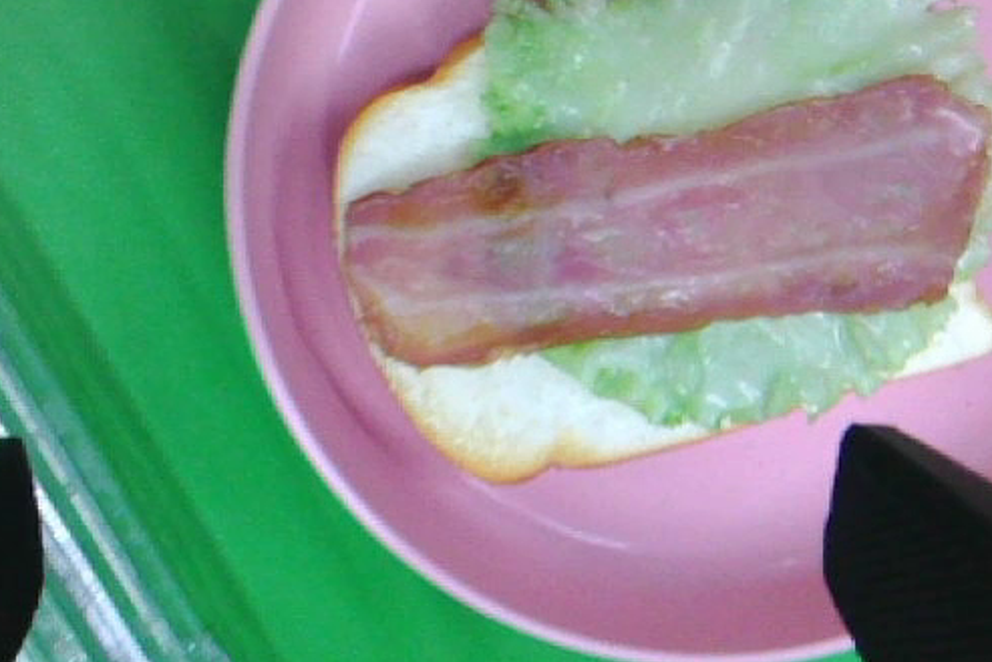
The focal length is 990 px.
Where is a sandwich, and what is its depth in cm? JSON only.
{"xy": [689, 204], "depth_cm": 21.3}
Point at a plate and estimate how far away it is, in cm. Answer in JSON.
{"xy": [675, 556], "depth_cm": 24.7}
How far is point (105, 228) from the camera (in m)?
0.247
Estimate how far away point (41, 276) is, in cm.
25.0
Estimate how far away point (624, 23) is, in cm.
21.0
